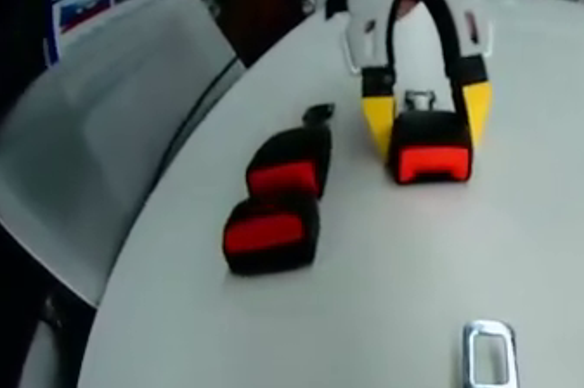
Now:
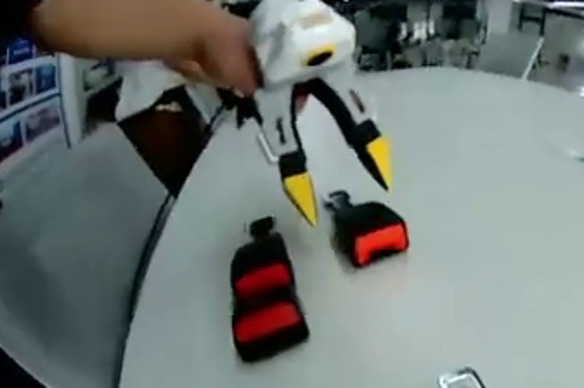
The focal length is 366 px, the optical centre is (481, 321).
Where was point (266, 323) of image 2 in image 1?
[264, 234]
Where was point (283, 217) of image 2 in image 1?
[346, 114]
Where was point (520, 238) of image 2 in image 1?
out of view
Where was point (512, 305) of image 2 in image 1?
[574, 286]
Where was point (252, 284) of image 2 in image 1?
[268, 181]
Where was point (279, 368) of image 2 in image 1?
[272, 287]
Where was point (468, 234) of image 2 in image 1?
[550, 179]
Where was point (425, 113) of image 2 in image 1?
[544, 39]
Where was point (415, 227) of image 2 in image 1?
[489, 154]
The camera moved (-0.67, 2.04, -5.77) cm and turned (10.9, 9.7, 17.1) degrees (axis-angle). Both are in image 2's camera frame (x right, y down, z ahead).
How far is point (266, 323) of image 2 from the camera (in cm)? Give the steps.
Same point in image 1: (264, 234)
Lens distortion: too large to triangulate
Depth ≈ 19.7 cm
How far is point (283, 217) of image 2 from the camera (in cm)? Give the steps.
Same point in image 1: (346, 114)
Lens distortion: too large to triangulate
Depth ≈ 34.6 cm
